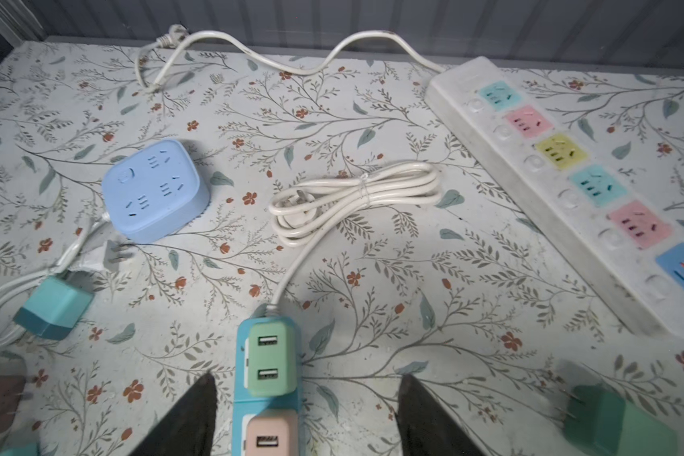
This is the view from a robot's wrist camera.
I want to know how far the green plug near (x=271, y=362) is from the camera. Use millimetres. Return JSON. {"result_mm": 166}
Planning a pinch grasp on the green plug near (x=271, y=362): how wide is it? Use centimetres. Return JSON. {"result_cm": 3.0}
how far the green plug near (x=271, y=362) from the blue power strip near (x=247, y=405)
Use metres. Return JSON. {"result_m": 0.058}
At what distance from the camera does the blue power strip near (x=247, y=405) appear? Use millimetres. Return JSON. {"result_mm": 198}
